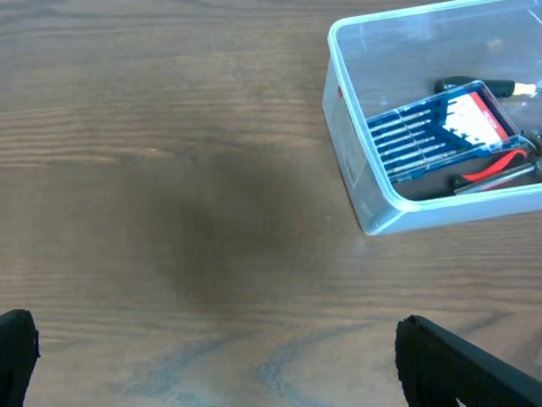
how far forward must the claw go to be level with the hammer -> 26.4 centimeters
What's the sideways correction so the jaws line up with the hammer? -> 31.3 centimeters right
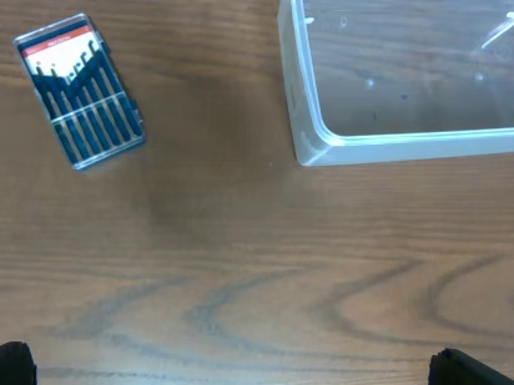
how far forward must the claw go to be level with the blue drill-bit case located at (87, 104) -> 29.8 centimeters
What's the sideways correction so the jaws line up with the blue drill-bit case? -> 12.9 centimeters left
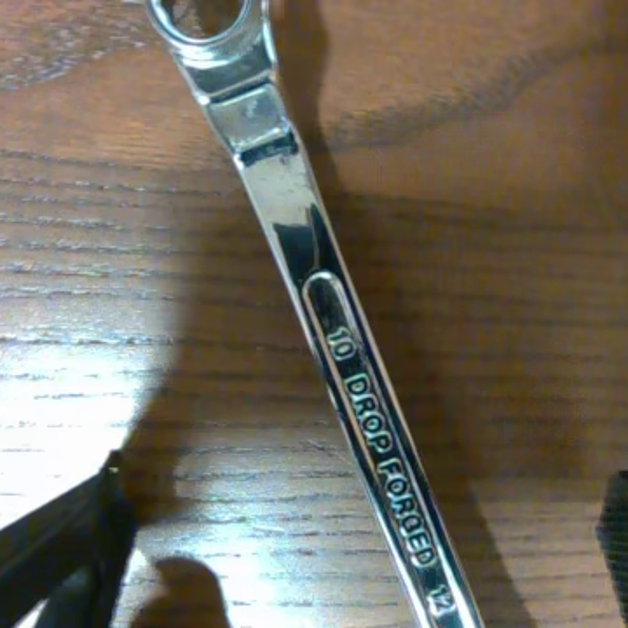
how far forward must the claw go to be level with the silver wrench -> 1.5 centimeters
What's the sideways correction so the jaws line up with the silver wrench? -> 1.9 centimeters left
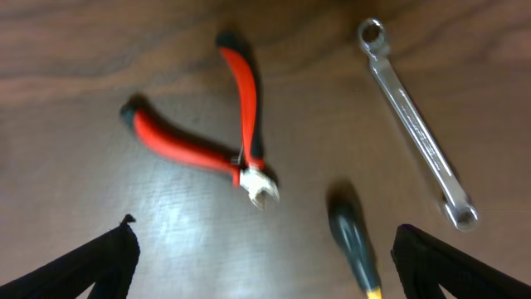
how far forward must the claw go to be level with the silver wrench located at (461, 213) -> 9.0 centimeters
What's the sideways correction so the jaws line up with the silver wrench? -> 14.7 centimeters right
